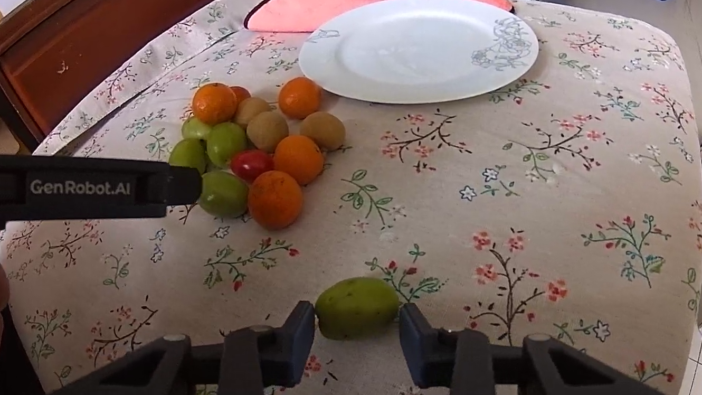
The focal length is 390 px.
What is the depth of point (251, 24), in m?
0.407
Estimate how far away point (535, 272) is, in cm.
17.6
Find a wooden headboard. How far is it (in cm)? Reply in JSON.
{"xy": [140, 1], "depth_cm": 38.7}
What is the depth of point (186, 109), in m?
0.333
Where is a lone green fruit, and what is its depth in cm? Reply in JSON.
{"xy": [357, 308], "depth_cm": 14.0}
